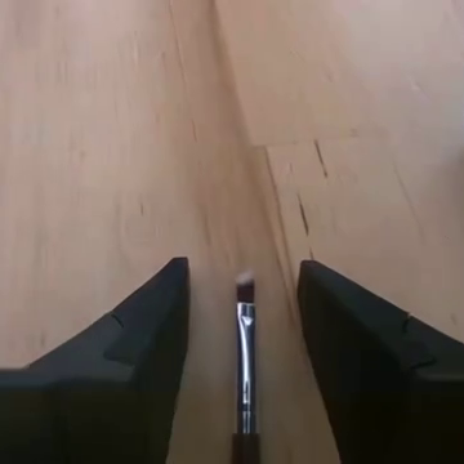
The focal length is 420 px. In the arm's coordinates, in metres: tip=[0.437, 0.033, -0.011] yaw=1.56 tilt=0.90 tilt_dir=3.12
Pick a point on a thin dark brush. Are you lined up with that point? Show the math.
Thin dark brush: pixel (245, 338)
Spot straight below the gripper: (252, 304)
Error right in the picture ~ -0.003 m
Error up in the picture ~ -0.010 m
Picture right, in the arm's axes = (cos(yaw), sin(yaw)) = (cos(1.56), sin(1.56)) = (0.011, 1.000)
Picture up, in the arm's axes = (-sin(yaw), cos(yaw)) = (-1.000, 0.011)
Move = error right * picture right + error up * picture up = -0.003 * (0.011, 1.000) + (-0.010) * (-1.000, 0.011) = (0.010, -0.003) m
New position = tip + move = (0.437, 0.033) + (0.010, -0.003) = (0.447, 0.030) m
Distance to move = sqrt(0.010**2 + (-0.003)**2) = 0.010 m
Lined up (within 0.02 m)? 0.010 < 0.02, so yes
